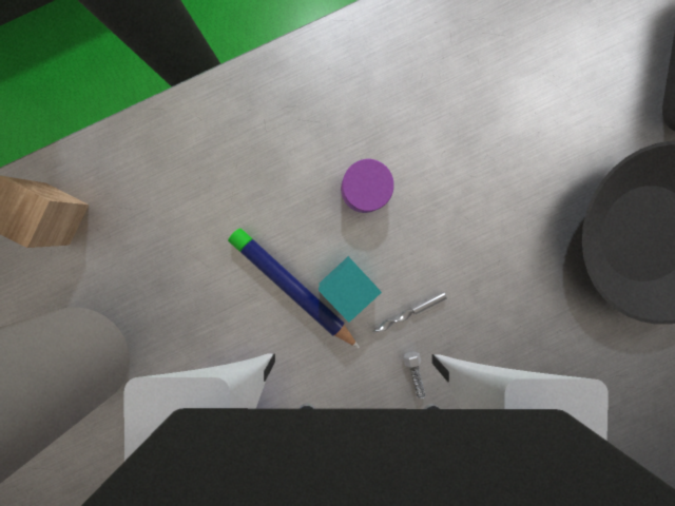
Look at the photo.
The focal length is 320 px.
Measure the cube @ (348, 289) to the cylinder @ (367, 186), straight line. [centimetres] Format: JSON -> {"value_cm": 7.9}
please estimate depth for the bolt @ (415, 371)
[centimetres] Format: JSON -> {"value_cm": 26.9}
Estimate the camera's range to the marker @ (290, 286). [centimetres] Format: JSON -> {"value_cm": 25.4}
How do the plate @ (635, 235) and the cube @ (348, 289) compare, which is closer to the camera? Format: JSON -> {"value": "cube"}
